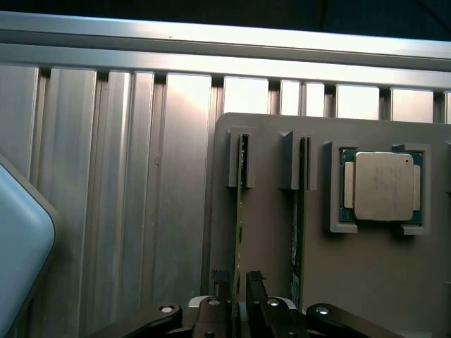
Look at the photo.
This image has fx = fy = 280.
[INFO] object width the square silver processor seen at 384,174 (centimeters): 3.7
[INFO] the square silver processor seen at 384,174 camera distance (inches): 6.8
